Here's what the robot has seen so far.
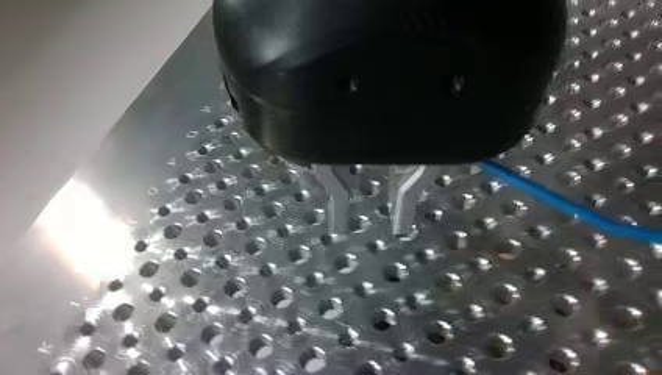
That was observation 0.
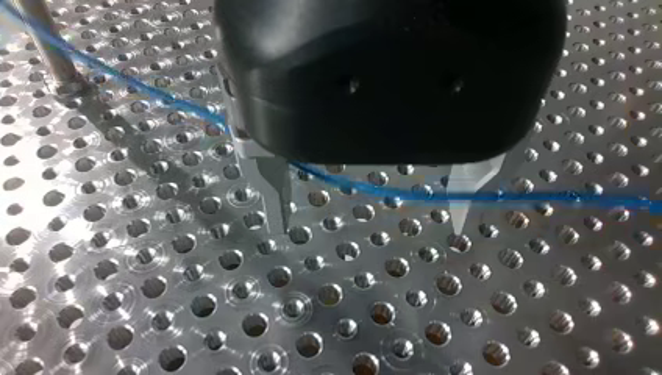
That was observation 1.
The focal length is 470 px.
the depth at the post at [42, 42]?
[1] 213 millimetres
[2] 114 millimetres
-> [1]
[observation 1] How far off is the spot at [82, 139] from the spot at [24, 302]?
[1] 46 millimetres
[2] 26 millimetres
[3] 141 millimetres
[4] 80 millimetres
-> [4]
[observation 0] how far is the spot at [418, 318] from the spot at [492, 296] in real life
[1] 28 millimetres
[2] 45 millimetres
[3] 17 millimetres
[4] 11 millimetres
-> [1]
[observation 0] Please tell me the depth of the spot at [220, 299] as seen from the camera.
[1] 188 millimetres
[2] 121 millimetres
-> [1]
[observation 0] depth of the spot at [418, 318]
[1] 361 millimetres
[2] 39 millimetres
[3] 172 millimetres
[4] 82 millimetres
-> [3]
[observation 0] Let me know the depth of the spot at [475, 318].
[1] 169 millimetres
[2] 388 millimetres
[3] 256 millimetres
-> [1]
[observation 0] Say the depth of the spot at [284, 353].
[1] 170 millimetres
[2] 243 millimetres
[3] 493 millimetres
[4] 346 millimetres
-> [1]
